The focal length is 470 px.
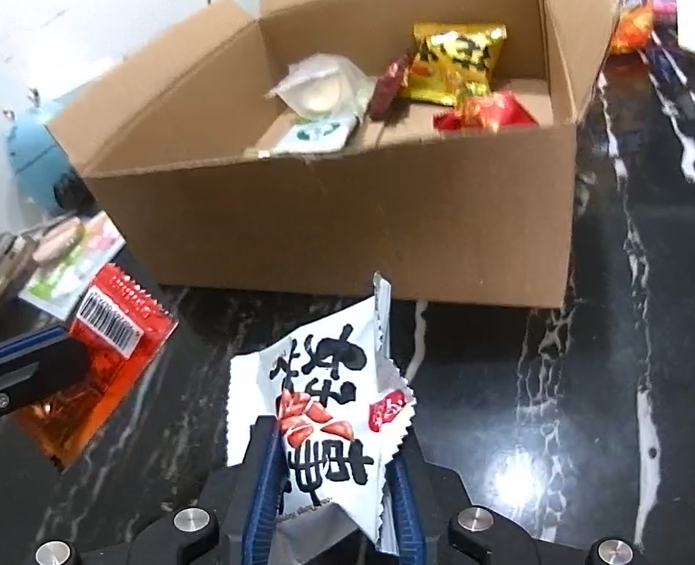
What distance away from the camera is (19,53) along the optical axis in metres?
0.361

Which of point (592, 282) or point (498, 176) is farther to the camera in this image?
point (592, 282)

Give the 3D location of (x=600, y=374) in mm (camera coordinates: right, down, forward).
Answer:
(99, 34, 161)

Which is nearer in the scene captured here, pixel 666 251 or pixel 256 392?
pixel 256 392

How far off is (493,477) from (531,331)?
6.5 centimetres

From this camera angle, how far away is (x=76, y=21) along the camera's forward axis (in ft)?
1.386

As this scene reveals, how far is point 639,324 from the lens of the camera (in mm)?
169

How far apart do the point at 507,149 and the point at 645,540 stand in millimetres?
136

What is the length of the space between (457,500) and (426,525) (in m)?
0.011

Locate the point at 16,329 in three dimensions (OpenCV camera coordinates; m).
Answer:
(-0.257, 0.034, 0.297)

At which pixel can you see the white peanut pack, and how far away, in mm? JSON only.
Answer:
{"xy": [324, 405], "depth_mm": 115}

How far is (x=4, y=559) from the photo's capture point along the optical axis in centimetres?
16.3

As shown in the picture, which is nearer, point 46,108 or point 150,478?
point 150,478

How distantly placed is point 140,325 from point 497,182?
13.2cm

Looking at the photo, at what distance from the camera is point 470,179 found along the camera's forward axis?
5.88 inches

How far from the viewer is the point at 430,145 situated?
0.141 m

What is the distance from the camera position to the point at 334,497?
9.8 centimetres

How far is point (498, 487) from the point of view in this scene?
5.69 inches
